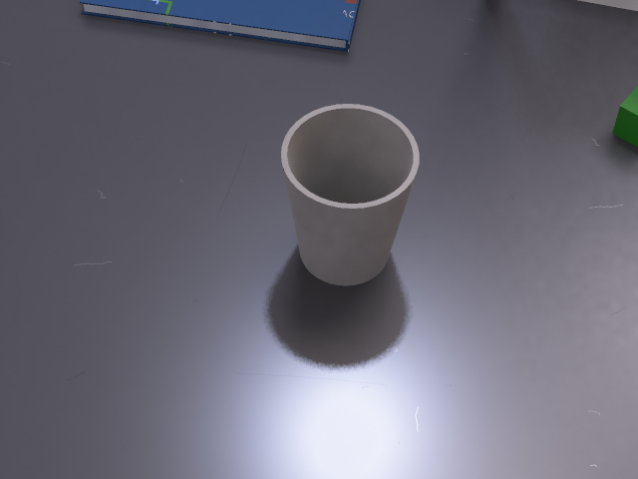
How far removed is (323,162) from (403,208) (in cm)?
5.6

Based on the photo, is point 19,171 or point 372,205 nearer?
point 372,205

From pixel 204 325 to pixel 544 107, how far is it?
0.25 meters

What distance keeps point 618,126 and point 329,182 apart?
0.585 ft

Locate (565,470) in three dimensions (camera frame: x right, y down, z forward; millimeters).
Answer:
(119, 111, 689)

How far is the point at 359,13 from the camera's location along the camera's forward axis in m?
0.88

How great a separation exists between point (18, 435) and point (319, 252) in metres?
0.17

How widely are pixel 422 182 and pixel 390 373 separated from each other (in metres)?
0.13

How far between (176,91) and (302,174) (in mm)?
133

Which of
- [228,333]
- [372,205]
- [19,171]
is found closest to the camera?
[372,205]

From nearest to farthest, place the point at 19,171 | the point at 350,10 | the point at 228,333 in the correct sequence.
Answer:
1. the point at 228,333
2. the point at 19,171
3. the point at 350,10

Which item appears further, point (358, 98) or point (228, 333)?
point (358, 98)

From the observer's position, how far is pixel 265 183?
79.5 cm

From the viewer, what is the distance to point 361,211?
2.259ft

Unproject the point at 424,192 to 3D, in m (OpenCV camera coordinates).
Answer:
(0.058, -0.026, 0.793)

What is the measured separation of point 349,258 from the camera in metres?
0.73

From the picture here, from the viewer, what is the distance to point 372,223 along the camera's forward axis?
70.1 cm

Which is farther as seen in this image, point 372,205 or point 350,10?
point 350,10

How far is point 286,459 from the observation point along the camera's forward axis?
68.9 cm

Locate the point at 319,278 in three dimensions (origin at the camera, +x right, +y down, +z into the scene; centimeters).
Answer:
(0.0, 2.1, 75.5)

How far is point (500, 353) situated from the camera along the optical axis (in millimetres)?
729

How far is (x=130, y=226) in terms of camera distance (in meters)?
0.77

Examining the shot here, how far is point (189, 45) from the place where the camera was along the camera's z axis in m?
0.86
